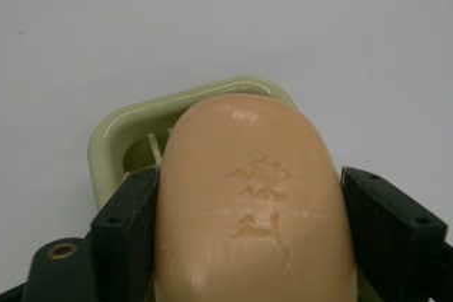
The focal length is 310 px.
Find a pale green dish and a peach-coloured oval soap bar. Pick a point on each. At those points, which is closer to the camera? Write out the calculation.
Pale green dish: pixel (129, 139), depth: about 12.4 cm
Peach-coloured oval soap bar: pixel (255, 264), depth: about 7.2 cm
Comparison: 7.2 < 12.4
Closer: peach-coloured oval soap bar
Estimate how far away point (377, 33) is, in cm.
19.0
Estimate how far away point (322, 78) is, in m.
0.173
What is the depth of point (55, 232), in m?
0.133
